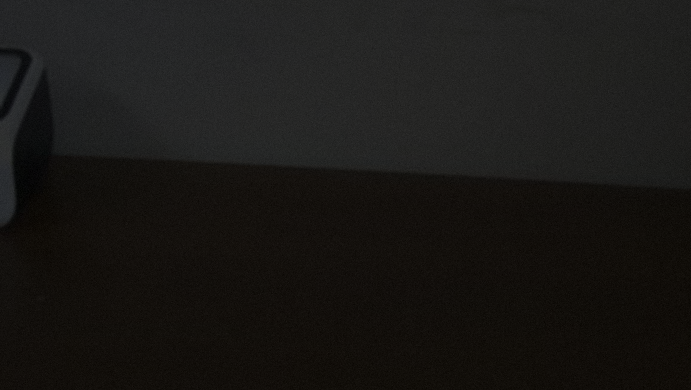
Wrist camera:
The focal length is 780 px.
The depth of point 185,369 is 39.2 centimeters.
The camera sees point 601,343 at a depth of 42.4 centimeters.
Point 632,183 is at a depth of 63.5 centimeters.
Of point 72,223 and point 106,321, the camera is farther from point 72,223.
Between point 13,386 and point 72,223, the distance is 17.2 centimeters.
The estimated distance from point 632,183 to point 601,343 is 24.9 centimeters.
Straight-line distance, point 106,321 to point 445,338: 18.7 centimeters.
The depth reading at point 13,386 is 37.4 centimeters.
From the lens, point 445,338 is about 42.3 centimeters away.
